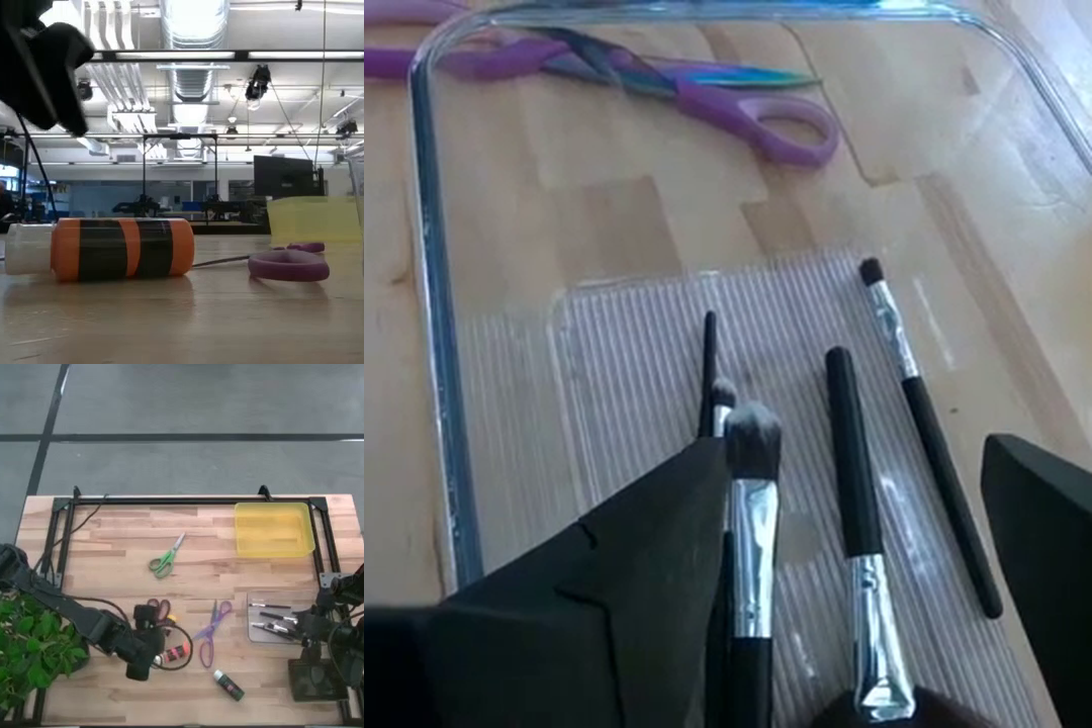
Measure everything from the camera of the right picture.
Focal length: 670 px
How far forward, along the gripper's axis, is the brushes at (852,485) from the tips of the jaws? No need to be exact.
4 inches.
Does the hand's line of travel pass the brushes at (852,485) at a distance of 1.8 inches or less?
No.
